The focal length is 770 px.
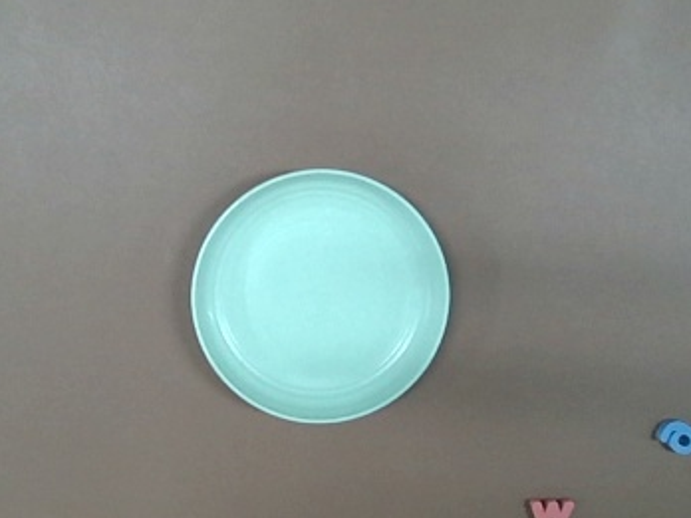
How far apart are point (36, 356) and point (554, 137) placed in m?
0.45

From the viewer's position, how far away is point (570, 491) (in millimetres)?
665

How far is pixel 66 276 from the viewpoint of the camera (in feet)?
1.96

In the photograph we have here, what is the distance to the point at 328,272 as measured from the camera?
61.5 centimetres

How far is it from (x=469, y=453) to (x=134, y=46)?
426 mm

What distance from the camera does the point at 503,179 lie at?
2.055 feet

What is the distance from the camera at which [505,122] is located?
62.1cm

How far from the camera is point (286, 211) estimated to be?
60.5 centimetres

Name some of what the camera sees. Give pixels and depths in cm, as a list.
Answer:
- green plate (322, 296): 61.7 cm

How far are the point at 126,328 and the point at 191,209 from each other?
4.34 inches

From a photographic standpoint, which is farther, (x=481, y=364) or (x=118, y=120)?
(x=481, y=364)

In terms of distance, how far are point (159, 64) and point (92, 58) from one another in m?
0.05

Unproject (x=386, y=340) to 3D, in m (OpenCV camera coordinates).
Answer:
(0.032, 0.066, 0.626)

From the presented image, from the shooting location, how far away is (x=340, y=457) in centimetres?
64.0

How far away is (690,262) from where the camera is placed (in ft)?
2.14

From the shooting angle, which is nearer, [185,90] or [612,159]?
[185,90]

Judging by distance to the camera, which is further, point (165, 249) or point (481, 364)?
point (481, 364)

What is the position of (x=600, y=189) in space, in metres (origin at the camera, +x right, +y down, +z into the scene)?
(0.203, -0.055, 0.636)
